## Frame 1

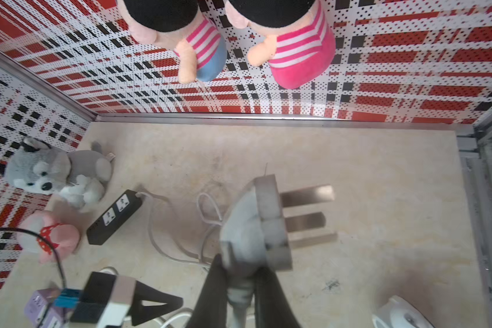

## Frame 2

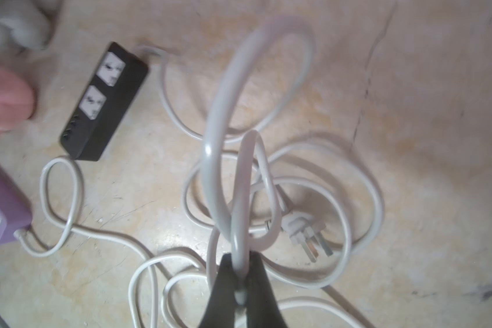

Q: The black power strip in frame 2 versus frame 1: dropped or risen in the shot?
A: Risen
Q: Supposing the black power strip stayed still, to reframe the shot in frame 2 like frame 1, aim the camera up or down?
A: Up
